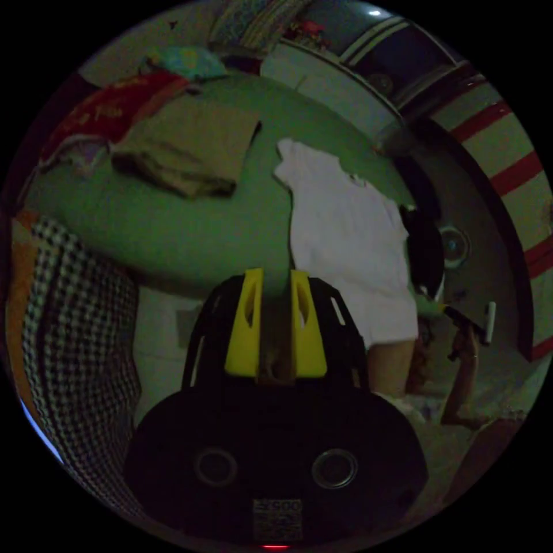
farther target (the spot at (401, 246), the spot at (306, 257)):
the spot at (401, 246)
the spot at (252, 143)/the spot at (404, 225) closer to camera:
the spot at (252, 143)
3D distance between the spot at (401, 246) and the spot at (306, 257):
74 centimeters
